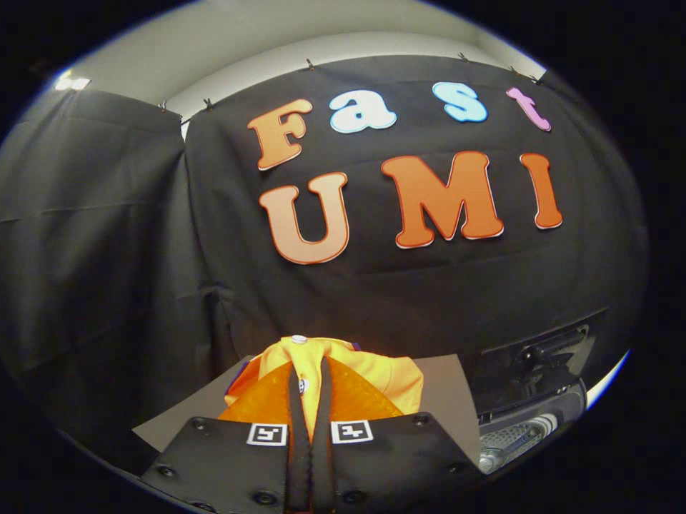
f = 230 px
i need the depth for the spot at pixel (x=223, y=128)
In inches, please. 33.6 inches
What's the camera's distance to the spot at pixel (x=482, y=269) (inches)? 27.2 inches
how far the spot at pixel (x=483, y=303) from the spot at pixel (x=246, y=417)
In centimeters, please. 83.8 centimeters
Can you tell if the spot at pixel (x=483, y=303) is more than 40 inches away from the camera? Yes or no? No
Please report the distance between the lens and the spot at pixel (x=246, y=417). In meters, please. 0.066 meters
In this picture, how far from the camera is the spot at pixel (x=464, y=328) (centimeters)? 72.8 centimeters
